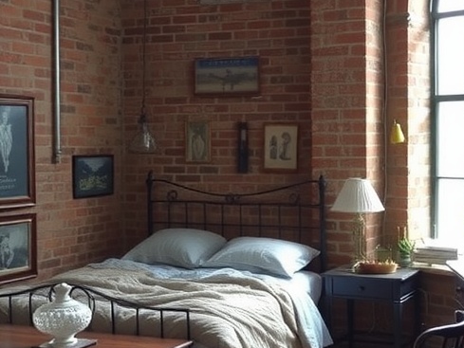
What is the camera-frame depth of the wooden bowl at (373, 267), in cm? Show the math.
Edge pixels: (353, 268), (397, 267)
Actual span parallel to the image plane ≈ 28.7 cm
Span in the image = √((397 - 353)² + (268 - 267)²) = 44 px
Focal length ≈ 830 px
Depth = focal length × actual span / span in the image = 830 × 28.7 / 44 = 541.4 cm
